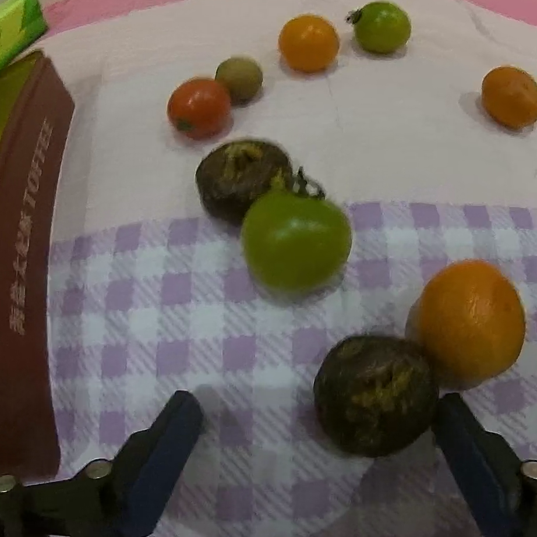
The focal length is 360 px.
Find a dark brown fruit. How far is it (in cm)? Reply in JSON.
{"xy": [376, 396], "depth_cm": 10.3}
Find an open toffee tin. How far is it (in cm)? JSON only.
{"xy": [18, 283], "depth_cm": 10.2}
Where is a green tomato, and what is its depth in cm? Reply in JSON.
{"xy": [382, 28], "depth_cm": 16.2}
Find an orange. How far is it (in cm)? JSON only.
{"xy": [469, 324], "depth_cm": 10.5}
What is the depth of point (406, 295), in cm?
13.8
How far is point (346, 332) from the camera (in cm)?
13.3
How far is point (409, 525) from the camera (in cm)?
11.2
